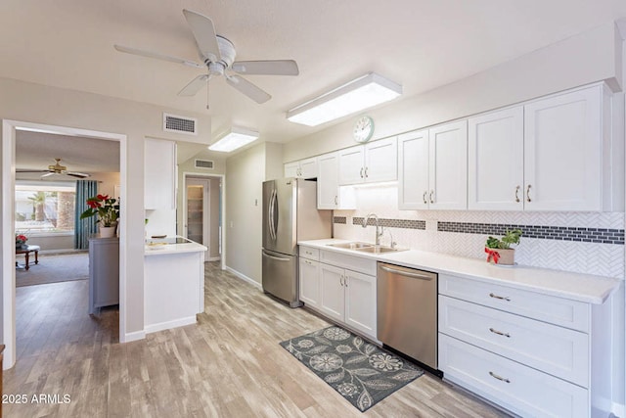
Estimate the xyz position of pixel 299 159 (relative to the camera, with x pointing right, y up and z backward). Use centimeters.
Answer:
(-21, 79, -454)

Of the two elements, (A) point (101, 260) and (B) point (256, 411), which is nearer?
(B) point (256, 411)

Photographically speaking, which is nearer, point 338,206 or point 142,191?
point 142,191

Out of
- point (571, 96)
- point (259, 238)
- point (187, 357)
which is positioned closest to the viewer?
point (571, 96)

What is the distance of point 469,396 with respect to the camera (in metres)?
2.09

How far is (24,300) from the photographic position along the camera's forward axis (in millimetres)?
4242

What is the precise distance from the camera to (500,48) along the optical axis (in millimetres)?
2035

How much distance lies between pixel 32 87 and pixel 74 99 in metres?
0.29

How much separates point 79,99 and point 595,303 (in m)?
4.28

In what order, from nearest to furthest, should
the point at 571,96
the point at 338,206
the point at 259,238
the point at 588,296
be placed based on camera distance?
the point at 588,296 → the point at 571,96 → the point at 338,206 → the point at 259,238

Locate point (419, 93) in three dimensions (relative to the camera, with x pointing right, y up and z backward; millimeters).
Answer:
(1044, 1136, -2816)

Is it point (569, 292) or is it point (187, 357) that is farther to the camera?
point (187, 357)

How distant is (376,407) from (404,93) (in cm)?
269

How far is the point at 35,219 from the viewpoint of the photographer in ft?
28.4

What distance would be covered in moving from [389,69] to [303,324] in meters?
2.83

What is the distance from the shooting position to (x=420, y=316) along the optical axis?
2.41 meters

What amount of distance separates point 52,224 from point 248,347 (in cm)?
958

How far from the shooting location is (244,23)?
175 centimetres

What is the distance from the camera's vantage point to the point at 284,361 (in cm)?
259

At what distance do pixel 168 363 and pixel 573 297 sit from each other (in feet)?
10.0

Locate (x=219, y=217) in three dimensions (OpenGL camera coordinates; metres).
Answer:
(-2.37, -0.22, -7.27)

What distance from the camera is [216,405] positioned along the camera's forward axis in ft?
6.64

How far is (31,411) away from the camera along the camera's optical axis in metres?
1.95
